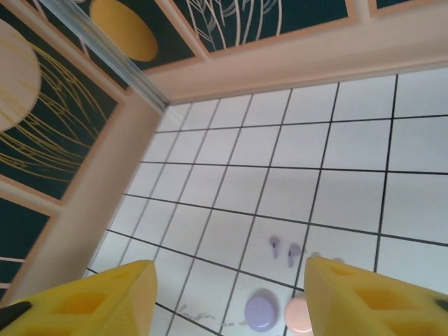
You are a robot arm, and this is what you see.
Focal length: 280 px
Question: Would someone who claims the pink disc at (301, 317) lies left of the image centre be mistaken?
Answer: yes

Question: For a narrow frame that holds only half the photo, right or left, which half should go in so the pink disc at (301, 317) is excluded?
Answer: left

